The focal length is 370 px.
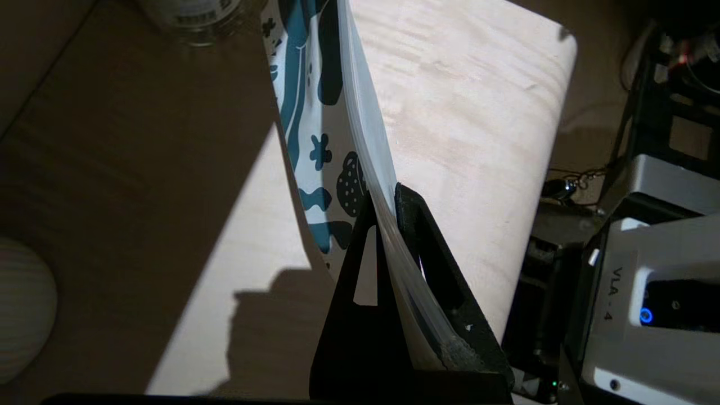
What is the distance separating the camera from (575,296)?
18.33 inches

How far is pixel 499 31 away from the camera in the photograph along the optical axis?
292 mm

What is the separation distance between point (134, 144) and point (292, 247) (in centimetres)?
12.4

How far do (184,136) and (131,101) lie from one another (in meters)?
0.044

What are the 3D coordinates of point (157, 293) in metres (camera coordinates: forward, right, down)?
(0.220, -0.123, 0.051)

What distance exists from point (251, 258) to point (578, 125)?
4.125 feet

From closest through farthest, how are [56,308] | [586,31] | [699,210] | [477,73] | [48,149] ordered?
[56,308], [48,149], [477,73], [699,210], [586,31]

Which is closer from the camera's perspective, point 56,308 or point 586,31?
point 56,308

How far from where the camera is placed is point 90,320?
212mm

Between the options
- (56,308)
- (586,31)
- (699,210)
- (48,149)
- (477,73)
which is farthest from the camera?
(586,31)

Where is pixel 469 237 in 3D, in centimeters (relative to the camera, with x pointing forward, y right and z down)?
(25.3, 7.5, 1.9)

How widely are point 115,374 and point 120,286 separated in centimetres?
5.0

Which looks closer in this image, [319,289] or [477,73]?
[319,289]

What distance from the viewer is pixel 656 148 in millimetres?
450

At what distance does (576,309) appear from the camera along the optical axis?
0.453 metres

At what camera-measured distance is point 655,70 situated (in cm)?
48.0

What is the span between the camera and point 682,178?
43.6 cm

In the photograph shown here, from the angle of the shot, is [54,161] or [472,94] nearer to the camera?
[54,161]

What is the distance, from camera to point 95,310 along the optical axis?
0.213 metres

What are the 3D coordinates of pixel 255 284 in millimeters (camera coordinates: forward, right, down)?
(228, -66, 47)

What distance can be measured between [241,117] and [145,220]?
0.298 feet

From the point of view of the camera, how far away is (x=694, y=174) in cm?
43.9

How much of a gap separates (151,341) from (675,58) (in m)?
0.657
